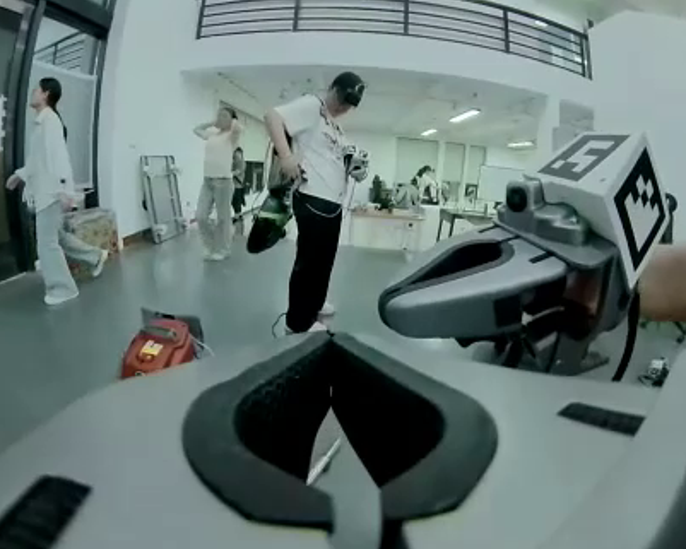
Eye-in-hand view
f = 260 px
Prompt: How far back from the lens is the spot at pixel (517, 59)? In cm, please. Just the number.
Response: 230

Prompt: So how far away from us is the spot at pixel (165, 62) in this picture? In cm, please. Just the number.
Response: 216

Prompt: Which of the vacuum cleaner near (159, 349) and the spot at pixel (317, 70) is at the greater distance from the camera?
Response: spot at pixel (317, 70)

Prompt: Work out how far the spot at pixel (517, 59) is from the vacuum cleaner near (159, 349). In cm, please. Just the number.
Response: 450

Prompt: Which lies at the greater depth: the spot at pixel (543, 118) or the spot at pixel (387, 329)?
Response: spot at pixel (543, 118)

